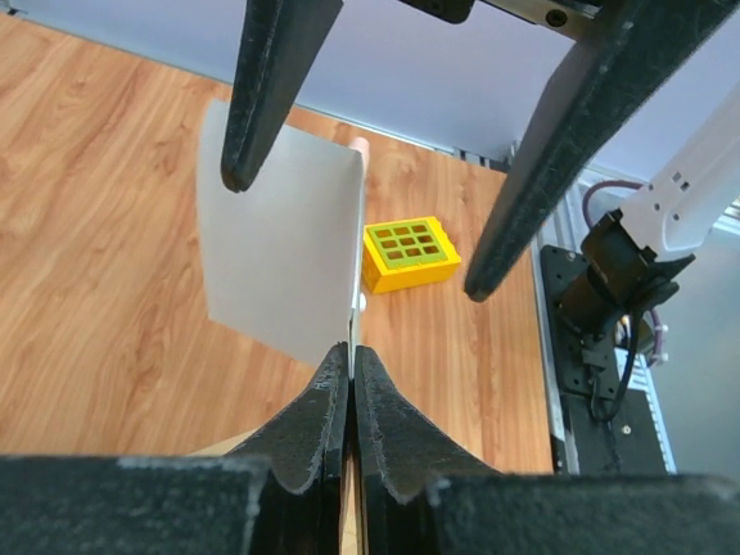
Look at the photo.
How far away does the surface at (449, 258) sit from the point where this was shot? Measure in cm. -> 58 cm, roughly.
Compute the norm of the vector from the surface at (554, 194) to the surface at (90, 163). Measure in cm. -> Close to 54 cm.
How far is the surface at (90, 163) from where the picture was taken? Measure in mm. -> I'd say 553 mm.
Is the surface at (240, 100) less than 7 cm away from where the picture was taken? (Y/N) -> N.
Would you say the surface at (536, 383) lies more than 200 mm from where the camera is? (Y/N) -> Y.
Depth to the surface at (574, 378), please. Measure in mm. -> About 565 mm.
